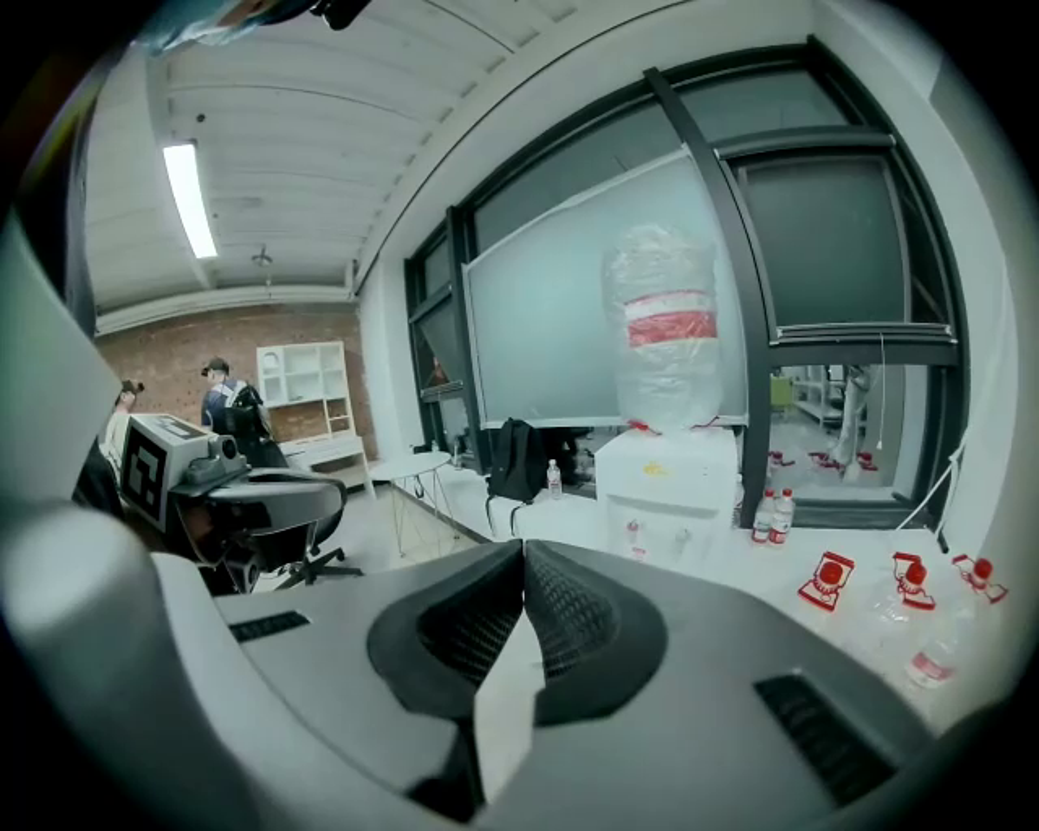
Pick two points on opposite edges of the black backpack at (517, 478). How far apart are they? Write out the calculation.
Actual size ≈ 37.1 cm
Edges: (491, 474), (544, 484)
Apparent size = √((544 - 491)² + (484 - 474)²) = 54 px
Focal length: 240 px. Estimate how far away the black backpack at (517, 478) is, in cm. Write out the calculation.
Distance from the camera = focal length × actual size / apparent size = 240 × 37.1 / 54 = 164.9 cm
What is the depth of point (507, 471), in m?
1.59
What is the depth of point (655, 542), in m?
0.54
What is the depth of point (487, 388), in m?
1.99
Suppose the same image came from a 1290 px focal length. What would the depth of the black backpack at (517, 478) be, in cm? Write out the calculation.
Distance from the camera = focal length × actual size / apparent size = 1290 × 37.1 / 54 = 886.3 cm
